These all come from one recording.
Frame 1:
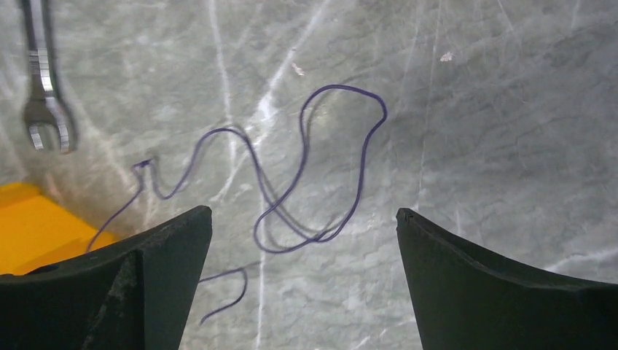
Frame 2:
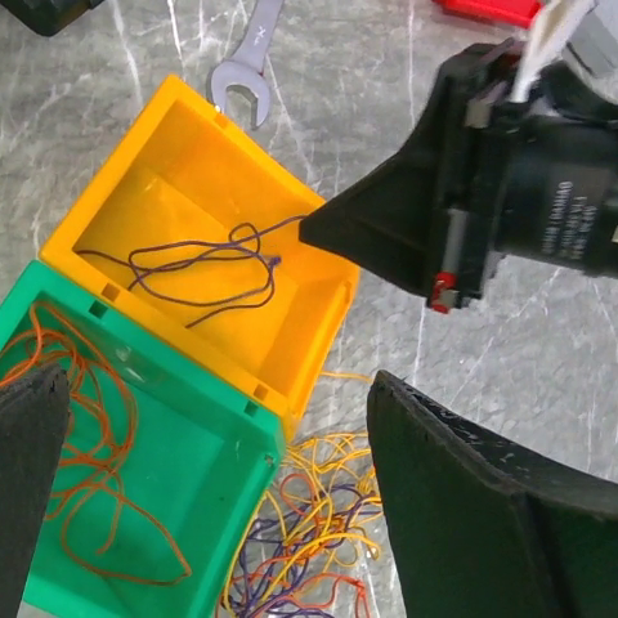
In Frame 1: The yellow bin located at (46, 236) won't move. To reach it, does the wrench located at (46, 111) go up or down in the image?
Down.
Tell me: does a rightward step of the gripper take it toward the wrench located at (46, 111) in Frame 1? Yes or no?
No.
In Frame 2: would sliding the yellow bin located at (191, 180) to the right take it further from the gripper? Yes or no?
No.
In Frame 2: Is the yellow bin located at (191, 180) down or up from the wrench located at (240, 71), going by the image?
Down.
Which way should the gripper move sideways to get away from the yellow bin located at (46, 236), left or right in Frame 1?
Right.
